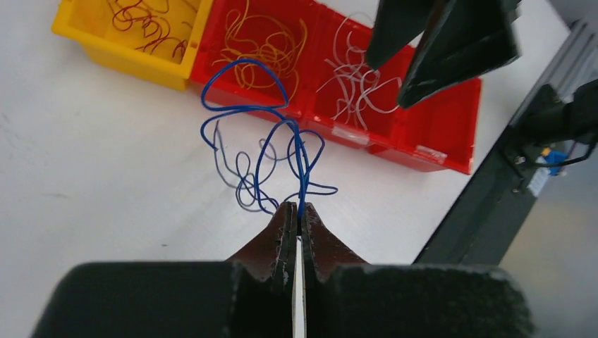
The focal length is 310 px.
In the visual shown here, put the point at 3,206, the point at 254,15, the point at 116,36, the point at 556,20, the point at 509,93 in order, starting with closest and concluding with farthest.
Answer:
the point at 3,206, the point at 116,36, the point at 254,15, the point at 509,93, the point at 556,20

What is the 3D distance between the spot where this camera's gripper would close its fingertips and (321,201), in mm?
268

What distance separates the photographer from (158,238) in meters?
0.348

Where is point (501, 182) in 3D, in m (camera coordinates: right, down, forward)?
(0.344, 0.019, 0.526)

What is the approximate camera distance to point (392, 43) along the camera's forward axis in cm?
28.3

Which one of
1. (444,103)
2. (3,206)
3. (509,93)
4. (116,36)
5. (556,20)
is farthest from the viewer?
(556,20)

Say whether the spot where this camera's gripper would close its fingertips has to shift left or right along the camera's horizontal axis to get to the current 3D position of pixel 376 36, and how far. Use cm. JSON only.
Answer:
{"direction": "right", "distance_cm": 6.8}

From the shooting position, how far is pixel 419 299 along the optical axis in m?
0.031

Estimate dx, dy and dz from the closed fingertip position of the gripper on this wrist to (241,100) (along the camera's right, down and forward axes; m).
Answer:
(-0.065, -0.095, 0.179)

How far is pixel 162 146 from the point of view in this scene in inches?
14.12

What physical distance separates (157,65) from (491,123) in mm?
528

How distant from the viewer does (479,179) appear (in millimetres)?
511

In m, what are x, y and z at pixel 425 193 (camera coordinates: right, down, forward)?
(0.188, 0.035, 0.471)

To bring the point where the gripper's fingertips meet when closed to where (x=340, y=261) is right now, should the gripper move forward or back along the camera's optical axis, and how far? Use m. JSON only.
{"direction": "back", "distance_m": 0.072}

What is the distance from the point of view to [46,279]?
0.311 metres

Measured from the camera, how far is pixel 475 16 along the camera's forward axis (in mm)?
189

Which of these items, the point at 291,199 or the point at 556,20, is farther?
the point at 556,20

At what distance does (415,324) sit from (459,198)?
525 mm

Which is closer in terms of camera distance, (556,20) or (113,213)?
(113,213)

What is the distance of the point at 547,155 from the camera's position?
1.839 feet

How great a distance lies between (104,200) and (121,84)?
0.133 metres

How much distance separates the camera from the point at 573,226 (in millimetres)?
576

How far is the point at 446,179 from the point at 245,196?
0.320m

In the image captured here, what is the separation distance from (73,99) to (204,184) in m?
0.169

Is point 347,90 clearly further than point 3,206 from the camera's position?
Yes

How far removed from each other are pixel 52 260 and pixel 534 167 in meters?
0.727

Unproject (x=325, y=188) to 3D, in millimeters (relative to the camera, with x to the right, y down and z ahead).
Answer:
(30, 23, 419)
